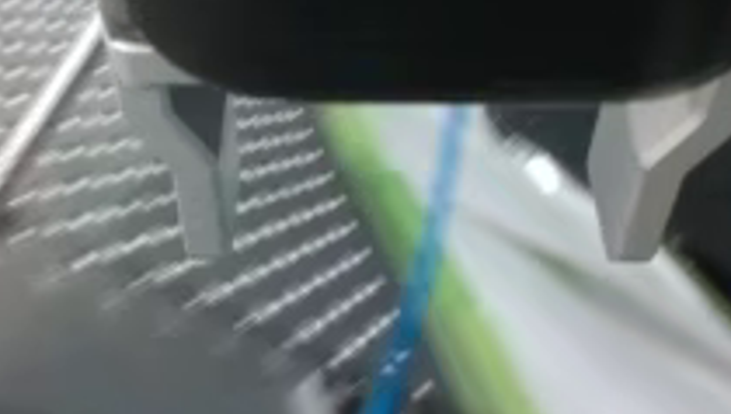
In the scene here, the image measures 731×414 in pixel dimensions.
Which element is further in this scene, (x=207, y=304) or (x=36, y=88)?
(x=36, y=88)

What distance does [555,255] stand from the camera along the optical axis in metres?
0.657

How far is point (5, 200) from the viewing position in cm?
31.0

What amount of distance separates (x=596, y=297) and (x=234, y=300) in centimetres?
34.9

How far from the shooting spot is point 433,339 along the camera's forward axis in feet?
1.410

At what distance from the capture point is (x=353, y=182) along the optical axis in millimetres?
517

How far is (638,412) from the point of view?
1.721 ft

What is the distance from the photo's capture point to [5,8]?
41.9 centimetres

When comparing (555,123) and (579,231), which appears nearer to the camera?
(579,231)

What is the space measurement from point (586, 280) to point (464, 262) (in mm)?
159

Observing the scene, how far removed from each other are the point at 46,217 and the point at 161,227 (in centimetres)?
4.9

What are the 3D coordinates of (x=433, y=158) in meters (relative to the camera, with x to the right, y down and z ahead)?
(0.042, -0.030, 0.652)

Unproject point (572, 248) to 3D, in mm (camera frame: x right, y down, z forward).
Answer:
(139, 28, 714)

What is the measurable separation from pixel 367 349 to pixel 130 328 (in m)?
0.109

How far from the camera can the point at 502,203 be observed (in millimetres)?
694

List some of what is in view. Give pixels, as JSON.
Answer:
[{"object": "cable", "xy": [384, 387]}]

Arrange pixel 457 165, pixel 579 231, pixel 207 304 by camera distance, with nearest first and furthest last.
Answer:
pixel 207 304, pixel 457 165, pixel 579 231

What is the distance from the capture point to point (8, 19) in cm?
41.4
